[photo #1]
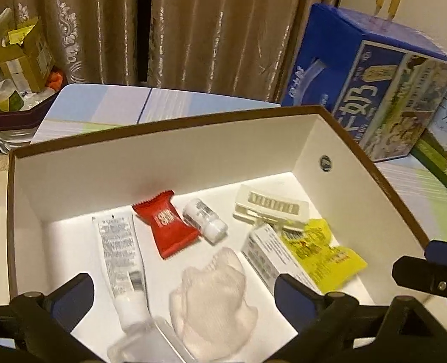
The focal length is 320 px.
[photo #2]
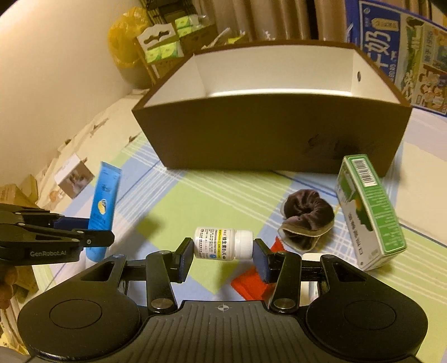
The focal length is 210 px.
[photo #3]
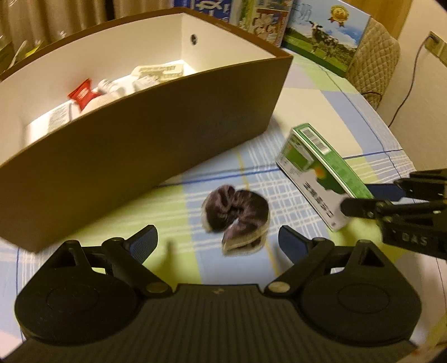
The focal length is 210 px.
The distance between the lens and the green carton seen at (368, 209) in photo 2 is 158 mm.
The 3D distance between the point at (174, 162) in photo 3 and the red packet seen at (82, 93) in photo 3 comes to 210 mm.
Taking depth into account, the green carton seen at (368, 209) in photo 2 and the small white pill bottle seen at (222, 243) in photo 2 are 137 mm apart.
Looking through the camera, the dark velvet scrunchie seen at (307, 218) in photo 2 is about 192 mm away.
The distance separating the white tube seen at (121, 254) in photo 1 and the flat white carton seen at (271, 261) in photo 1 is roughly 151 mm.
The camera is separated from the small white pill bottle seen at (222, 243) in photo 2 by 139 mm.
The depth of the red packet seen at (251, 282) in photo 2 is 181 mm.
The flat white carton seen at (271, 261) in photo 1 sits 303 mm from the camera.
